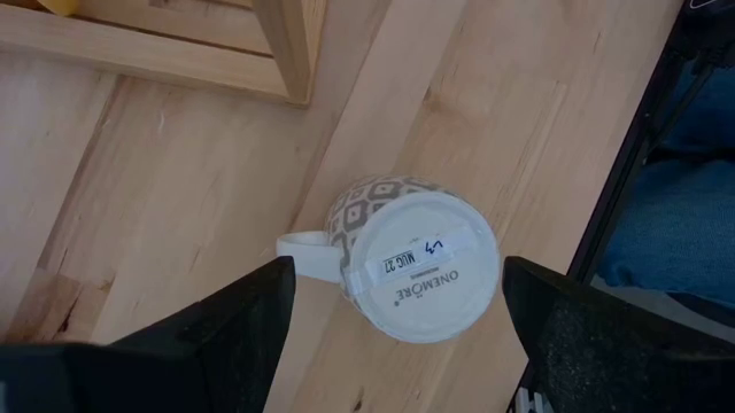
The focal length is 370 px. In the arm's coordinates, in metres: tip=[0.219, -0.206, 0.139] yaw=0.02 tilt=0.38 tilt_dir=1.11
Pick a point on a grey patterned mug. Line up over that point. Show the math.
Grey patterned mug: pixel (414, 259)
Where the gripper would land: (376, 255)
Gap right in the image ≈ 0.016 m
Gap up in the image ≈ -0.002 m
Image right, in the arm's axes = (cos(yaw), sin(yaw)) = (cos(0.02), sin(0.02)) = (1.000, 0.020)
Image up, in the arm's axes = (-sin(yaw), cos(yaw)) = (-0.020, 1.000)
Move = gap right * image right + gap up * image up = 0.016 * (1.000, 0.020) + (-0.002) * (-0.020, 1.000) = (0.016, -0.002) m
Target = tip + move = (0.219, -0.206) + (0.016, -0.002) = (0.235, -0.208) m
Length of the move = sqrt(0.016^2 + (-0.002)^2) = 0.016 m
Already lined up (within 0.02 m)? 0.016 < 0.02, so yes
